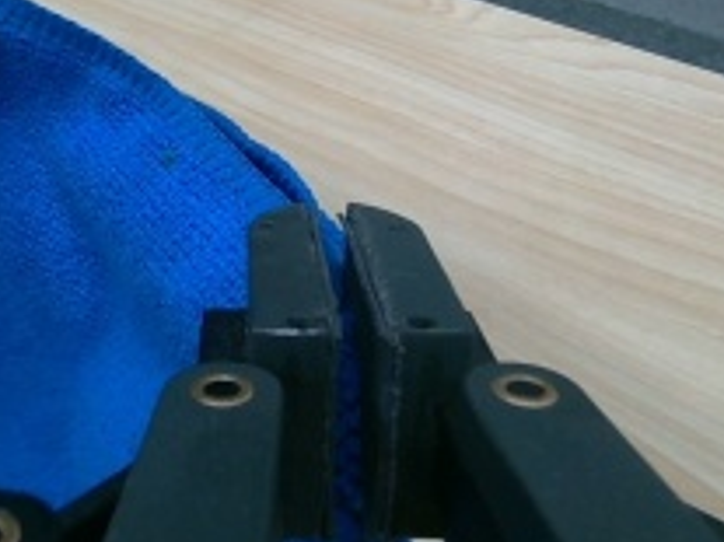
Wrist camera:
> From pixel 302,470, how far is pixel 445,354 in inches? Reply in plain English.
They're about 0.7 inches apart.
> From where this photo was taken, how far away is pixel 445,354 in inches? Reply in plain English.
Roughly 3.0 inches from the viewpoint.
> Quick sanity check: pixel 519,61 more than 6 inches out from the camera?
yes
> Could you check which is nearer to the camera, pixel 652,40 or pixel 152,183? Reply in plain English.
Pixel 152,183, it seems.
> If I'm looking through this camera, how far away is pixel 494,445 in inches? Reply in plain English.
Roughly 2.5 inches.
